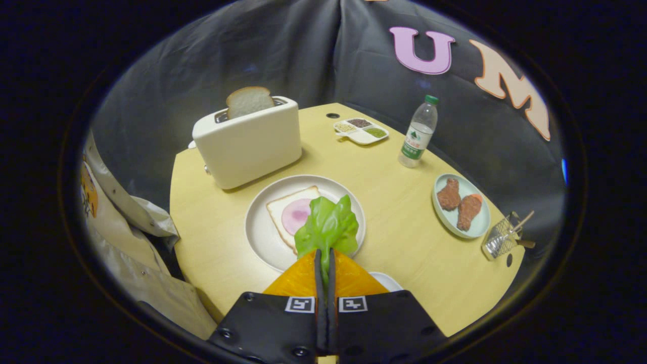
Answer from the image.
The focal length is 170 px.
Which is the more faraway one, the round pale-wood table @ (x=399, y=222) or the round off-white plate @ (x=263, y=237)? As for the round pale-wood table @ (x=399, y=222) and the round off-white plate @ (x=263, y=237), the farther away is the round pale-wood table.
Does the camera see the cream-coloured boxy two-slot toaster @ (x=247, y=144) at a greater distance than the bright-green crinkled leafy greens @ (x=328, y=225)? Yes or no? yes
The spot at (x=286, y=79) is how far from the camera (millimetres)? The spot at (x=286, y=79) is at a depth of 599 millimetres.
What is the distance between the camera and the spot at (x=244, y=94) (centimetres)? From the viewpoint of this photo, the spot at (x=244, y=94) is 23 centimetres away.
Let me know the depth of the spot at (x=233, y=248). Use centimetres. The depth of the spot at (x=233, y=248) is 24 centimetres.
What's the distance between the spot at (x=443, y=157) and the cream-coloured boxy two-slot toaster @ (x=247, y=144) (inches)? The Euclidean distance from the spot at (x=443, y=157) to the cream-coloured boxy two-slot toaster @ (x=247, y=144) measures 26 inches.
